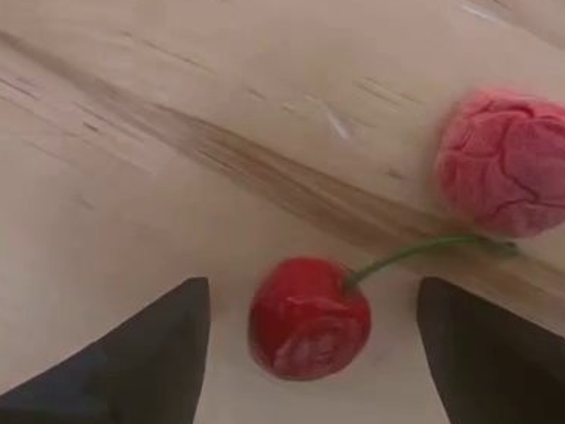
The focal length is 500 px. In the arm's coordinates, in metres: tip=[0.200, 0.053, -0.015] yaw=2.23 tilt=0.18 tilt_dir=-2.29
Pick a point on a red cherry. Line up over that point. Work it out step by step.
Red cherry: at (311, 319)
Where the gripper would land: (323, 292)
Gap right in the picture ~ -0.003 m
Gap up in the picture ~ -0.002 m
Picture right, in the arm's axes = (cos(yaw), sin(yaw)) = (cos(2.23), sin(2.23)) = (-0.612, 0.790)
Picture up, in the arm's axes = (-sin(yaw), cos(yaw)) = (-0.790, -0.612)
Move = gap right * picture right + gap up * picture up = -0.003 * (-0.612, 0.790) + (-0.002) * (-0.790, -0.612) = (0.003, -0.001) m
New position = tip + move = (0.200, 0.053) + (0.003, -0.001) = (0.203, 0.052) m
Distance to move = sqrt(0.003**2 + (-0.001)**2) = 0.003 m
Lined up before the move (within 0.02 m)? 0.003 < 0.02, so yes
